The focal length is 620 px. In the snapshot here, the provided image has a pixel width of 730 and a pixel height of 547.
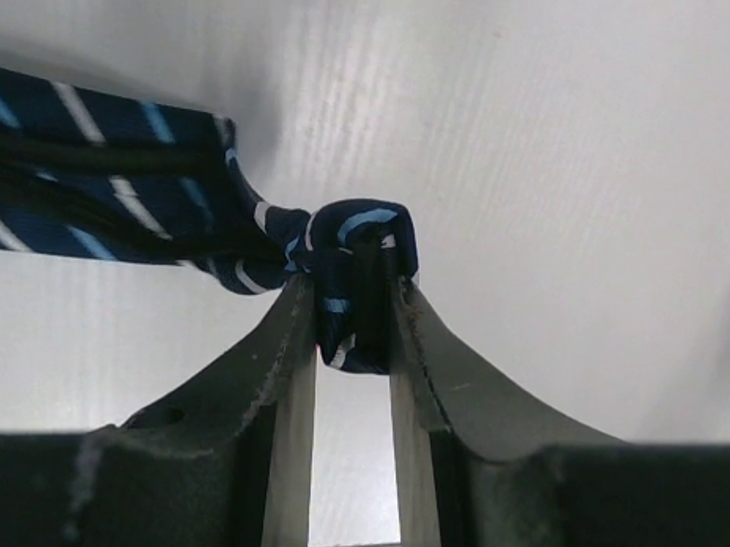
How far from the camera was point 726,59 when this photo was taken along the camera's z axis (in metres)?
0.253

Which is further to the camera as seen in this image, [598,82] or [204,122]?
[598,82]

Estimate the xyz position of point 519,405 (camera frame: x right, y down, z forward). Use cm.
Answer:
(2.0, 1.7, 8.0)

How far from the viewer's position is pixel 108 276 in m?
0.207

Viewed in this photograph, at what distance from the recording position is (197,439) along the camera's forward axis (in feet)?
0.219

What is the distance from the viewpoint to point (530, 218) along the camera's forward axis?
0.825 ft

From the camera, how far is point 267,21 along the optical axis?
19.4 centimetres

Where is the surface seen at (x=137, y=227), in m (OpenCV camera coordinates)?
(-0.074, -0.015, 0.199)

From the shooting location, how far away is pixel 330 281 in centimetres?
14.0

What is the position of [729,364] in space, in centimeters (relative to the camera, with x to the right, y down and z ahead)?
(19.1, 4.8, 32.3)

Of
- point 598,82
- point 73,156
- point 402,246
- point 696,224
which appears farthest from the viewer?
point 696,224

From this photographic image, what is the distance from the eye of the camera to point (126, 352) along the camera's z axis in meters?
0.218

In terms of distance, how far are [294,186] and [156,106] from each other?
0.052 meters

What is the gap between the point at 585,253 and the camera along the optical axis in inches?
10.51

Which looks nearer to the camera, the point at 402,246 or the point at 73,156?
the point at 402,246

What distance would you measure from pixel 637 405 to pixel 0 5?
0.314 metres

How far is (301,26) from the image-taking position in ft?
0.650

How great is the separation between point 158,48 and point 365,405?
0.157 m

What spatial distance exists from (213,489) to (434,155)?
0.189 m

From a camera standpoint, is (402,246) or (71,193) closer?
(402,246)

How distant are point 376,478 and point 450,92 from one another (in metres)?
0.168

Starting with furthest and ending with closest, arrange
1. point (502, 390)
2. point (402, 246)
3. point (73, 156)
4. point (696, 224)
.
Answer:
point (696, 224)
point (73, 156)
point (402, 246)
point (502, 390)

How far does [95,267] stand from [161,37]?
7.7 centimetres
